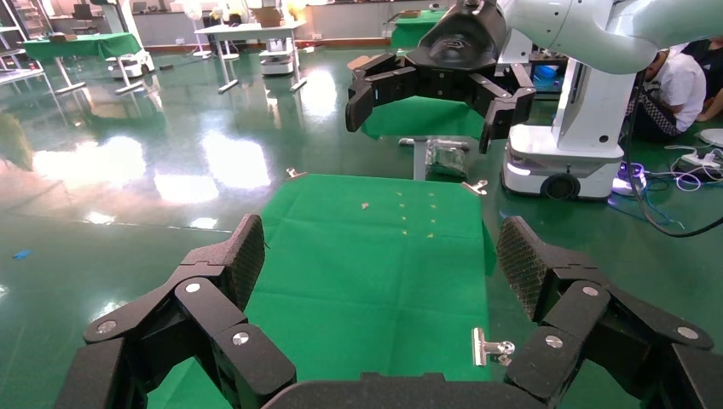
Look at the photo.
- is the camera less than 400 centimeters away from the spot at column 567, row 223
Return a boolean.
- True
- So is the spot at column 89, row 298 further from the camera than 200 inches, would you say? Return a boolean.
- False
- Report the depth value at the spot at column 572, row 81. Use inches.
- Around 68.6 inches.
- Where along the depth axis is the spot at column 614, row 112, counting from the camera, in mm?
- Around 1687 millimeters.
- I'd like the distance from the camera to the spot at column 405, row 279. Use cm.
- Around 76.1 centimeters.
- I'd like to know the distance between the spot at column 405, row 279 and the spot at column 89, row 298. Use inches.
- Around 62.9 inches.
